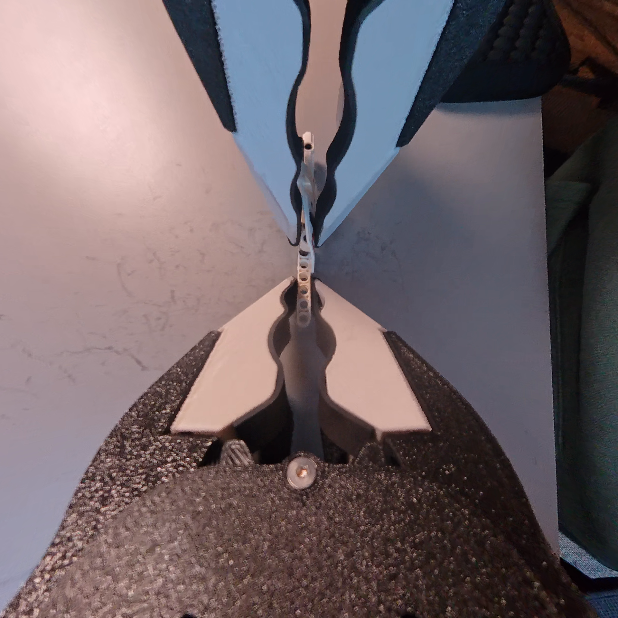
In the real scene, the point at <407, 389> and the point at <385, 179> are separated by 162 millimeters, point to point.
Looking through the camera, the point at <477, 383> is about 172 millimeters away.
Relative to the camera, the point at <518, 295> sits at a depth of 191 millimeters.
